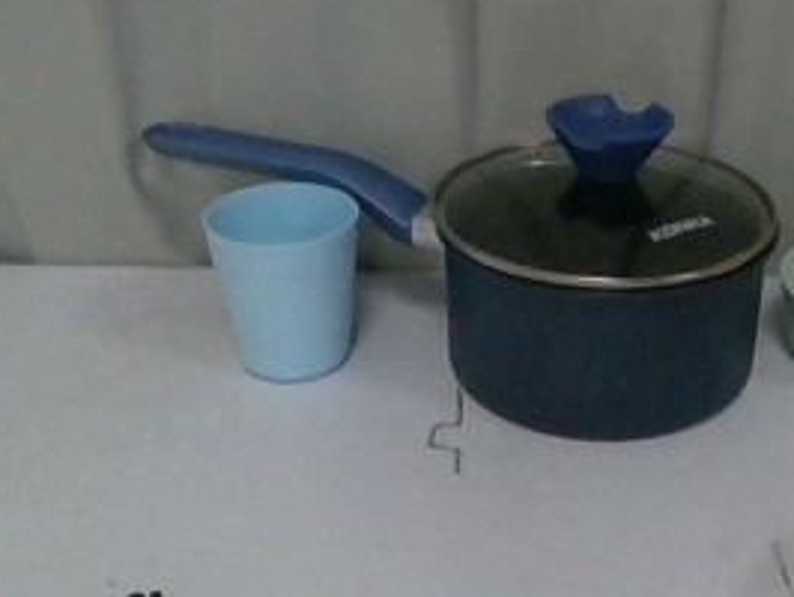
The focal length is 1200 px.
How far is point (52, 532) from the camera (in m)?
0.51
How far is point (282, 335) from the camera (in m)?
0.59
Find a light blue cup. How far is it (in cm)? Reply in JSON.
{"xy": [276, 261], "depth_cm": 56.5}
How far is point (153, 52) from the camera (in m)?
0.62
